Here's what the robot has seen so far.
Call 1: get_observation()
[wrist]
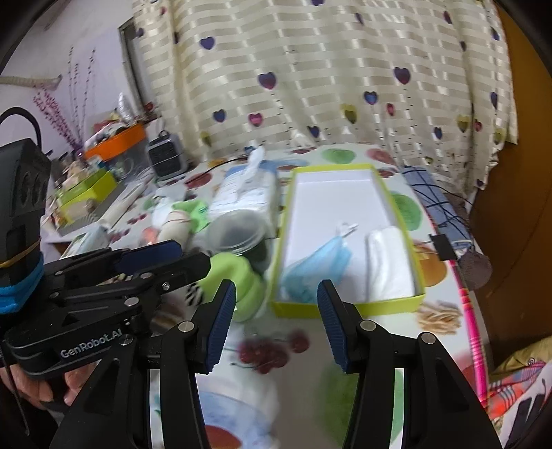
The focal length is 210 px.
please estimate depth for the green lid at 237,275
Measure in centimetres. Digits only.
18.4
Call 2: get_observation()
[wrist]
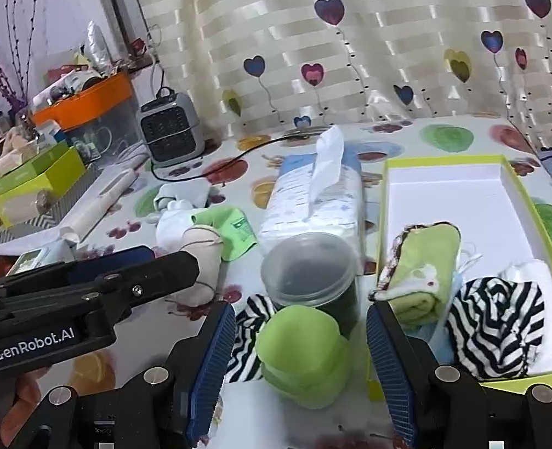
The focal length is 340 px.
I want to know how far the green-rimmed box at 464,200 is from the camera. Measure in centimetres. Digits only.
33.3
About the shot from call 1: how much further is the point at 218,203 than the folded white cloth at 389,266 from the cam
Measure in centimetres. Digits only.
8.4
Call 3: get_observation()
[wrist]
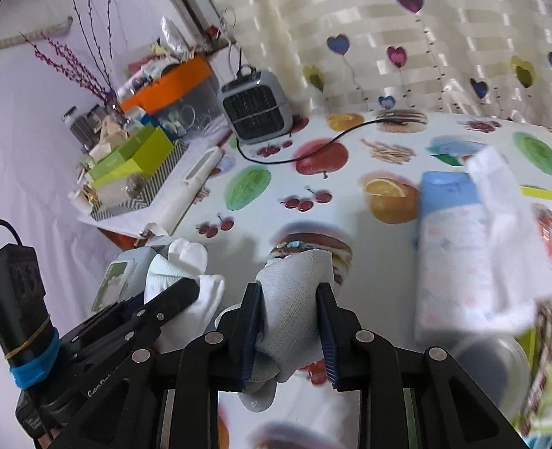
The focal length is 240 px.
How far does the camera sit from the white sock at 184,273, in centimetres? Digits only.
16.8
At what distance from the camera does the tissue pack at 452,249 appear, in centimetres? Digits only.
12.9
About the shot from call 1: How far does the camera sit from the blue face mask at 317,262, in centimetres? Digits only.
21.0
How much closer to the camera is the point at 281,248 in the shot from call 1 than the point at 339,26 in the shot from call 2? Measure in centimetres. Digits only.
36.0
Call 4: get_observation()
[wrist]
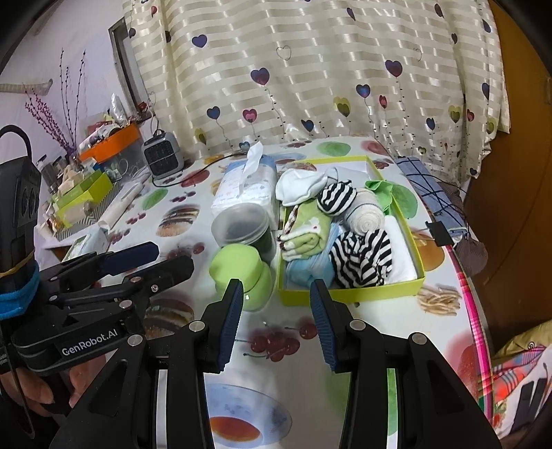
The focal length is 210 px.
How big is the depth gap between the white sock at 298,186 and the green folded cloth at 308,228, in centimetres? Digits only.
5.0
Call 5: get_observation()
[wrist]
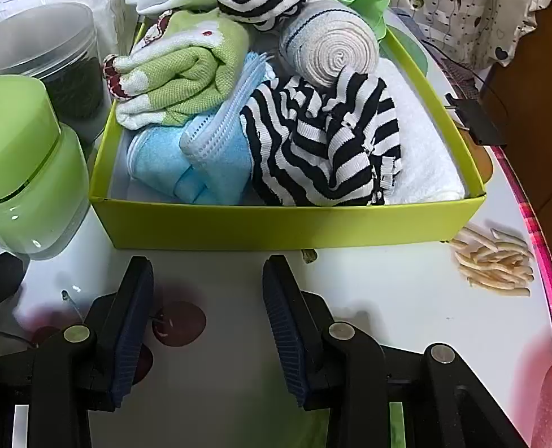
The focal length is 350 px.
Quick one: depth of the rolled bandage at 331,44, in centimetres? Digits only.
13.6
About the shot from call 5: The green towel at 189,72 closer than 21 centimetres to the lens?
Yes.
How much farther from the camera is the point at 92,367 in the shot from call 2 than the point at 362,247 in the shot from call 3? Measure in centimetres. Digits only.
4.8
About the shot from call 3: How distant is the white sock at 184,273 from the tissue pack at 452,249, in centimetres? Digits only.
18.7
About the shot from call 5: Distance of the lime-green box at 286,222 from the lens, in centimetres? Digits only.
11.6
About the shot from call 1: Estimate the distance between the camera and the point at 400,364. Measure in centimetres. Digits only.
6.2
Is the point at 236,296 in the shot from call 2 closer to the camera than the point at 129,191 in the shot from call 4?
Yes.
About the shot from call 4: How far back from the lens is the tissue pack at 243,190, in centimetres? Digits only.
27.3
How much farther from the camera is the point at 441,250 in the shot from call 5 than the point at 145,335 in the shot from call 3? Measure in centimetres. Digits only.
3.4
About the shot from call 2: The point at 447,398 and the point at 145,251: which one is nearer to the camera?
point at 447,398
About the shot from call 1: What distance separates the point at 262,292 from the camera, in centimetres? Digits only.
21.2
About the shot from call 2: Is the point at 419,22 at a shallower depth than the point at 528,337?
No.
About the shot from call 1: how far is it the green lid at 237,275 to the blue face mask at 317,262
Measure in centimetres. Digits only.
8.0
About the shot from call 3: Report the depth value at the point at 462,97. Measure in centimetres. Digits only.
37.0
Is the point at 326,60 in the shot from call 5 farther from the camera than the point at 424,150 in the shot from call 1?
No.
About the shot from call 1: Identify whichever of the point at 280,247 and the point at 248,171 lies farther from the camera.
point at 248,171
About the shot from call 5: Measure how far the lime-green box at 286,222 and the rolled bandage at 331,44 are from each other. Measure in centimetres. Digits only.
8.2
